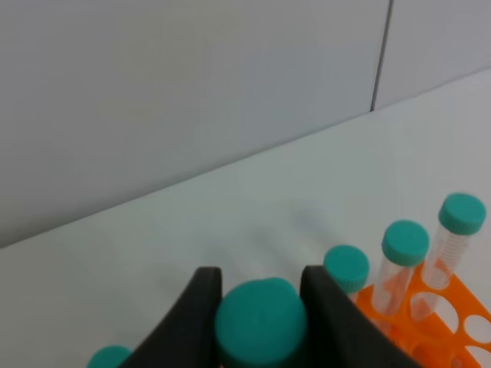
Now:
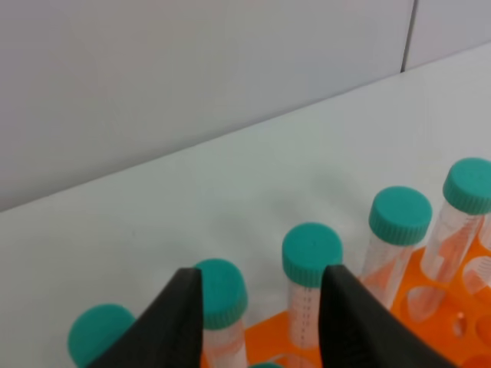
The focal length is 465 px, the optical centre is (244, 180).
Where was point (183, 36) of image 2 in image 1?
[171, 85]
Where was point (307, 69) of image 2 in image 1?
[284, 108]
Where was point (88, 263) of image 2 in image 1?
[85, 292]
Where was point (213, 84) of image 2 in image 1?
[198, 125]
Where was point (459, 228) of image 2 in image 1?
[395, 276]
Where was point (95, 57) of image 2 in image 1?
[91, 107]
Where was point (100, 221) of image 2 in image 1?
[95, 252]
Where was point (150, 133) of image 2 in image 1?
[141, 168]
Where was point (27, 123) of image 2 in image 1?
[29, 164]
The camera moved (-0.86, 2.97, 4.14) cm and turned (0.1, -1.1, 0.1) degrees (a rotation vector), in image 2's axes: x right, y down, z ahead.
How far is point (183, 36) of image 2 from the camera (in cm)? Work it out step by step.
Match in image 1: (171, 85)
Lens distortion: small
Without the rotation = (171, 85) rotated by (-0.1, 1.1, -0.1) degrees = (180, 86)
Shift in y = 86 - 36 = 50 px
Pixels from centre = 86 - 180 = -94 px
Depth = (focal length * move down - pixels from centre * move ahead) / shift = (465 * 2.97 - (-94) * 4.14) / 50 = (1381.05 - (-389.16)) / 50 = 1770.21 / 50 = 35.4 cm
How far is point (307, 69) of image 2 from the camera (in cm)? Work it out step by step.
Match in image 1: (284, 108)
Lens distortion: small
Without the rotation = (284, 108) rotated by (-0.1, 1.1, -0.1) degrees = (293, 109)
Shift in y = 109 - 69 = 40 px
Pixels from centre = 109 - 180 = -71 px
Depth = (focal length * move down - pixels from centre * move ahead) / shift = (465 * 2.97 - (-71) * 4.14) / 40 = (1381.05 - (-293.94)) / 40 = 1674.99 / 40 = 41.9 cm
